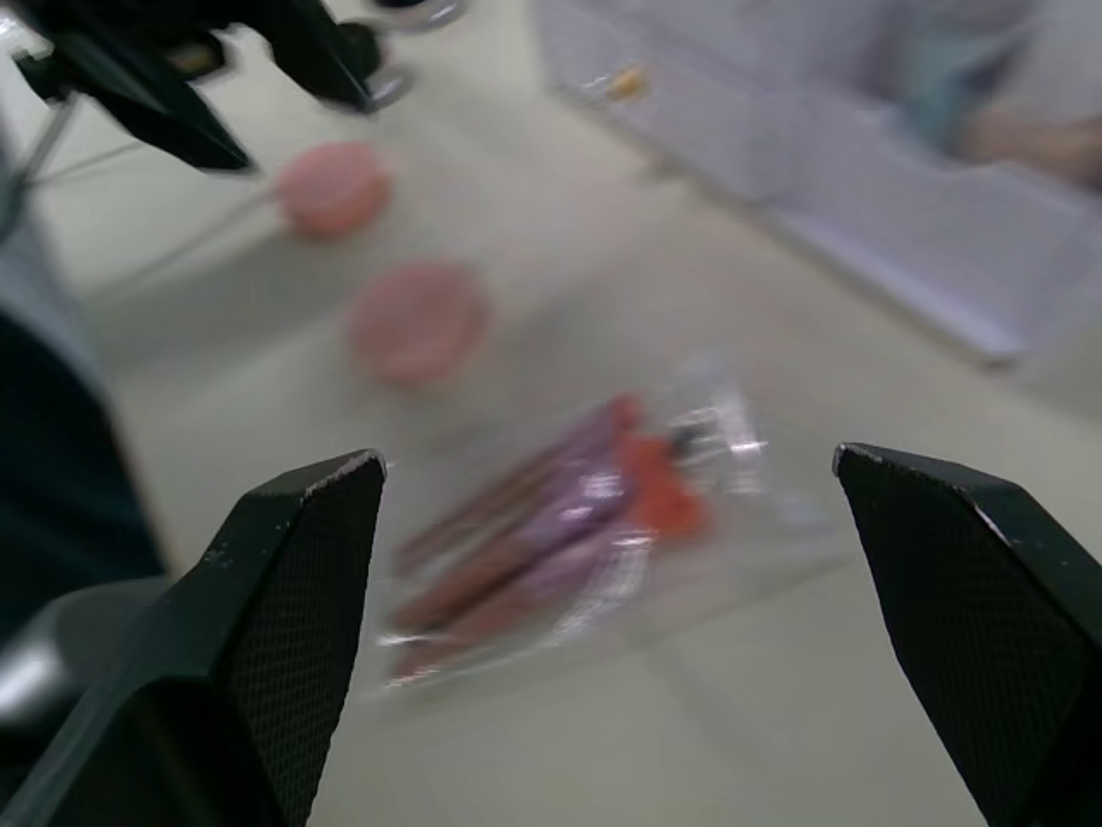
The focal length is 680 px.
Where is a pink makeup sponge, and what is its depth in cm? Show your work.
Pixel: (334, 188)
Endpoints: (287, 213), (380, 166)
Size in pixels = √((380 - 287)² + (213 - 166)²) = 104 px
True size ≈ 5.2 cm
Distance from the camera = focal length · true size / size in pixels = 680 · 5.2 / 104 = 34.0 cm
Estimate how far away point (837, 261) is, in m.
0.264
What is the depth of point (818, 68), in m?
0.237
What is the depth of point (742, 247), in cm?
28.5
